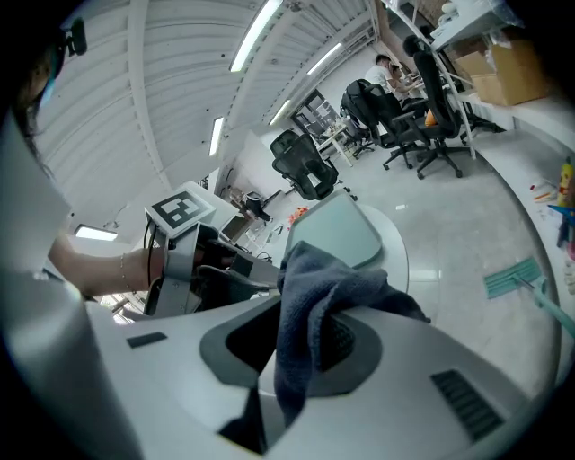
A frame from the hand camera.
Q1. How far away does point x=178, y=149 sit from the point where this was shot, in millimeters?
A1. 2184 mm

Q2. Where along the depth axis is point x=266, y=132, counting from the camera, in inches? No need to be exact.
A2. 158 in

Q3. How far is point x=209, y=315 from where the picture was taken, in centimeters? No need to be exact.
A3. 6 cm

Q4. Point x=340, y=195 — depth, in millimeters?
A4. 442 mm

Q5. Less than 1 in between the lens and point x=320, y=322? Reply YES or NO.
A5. NO

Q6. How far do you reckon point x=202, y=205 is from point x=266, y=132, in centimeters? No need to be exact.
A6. 510 cm

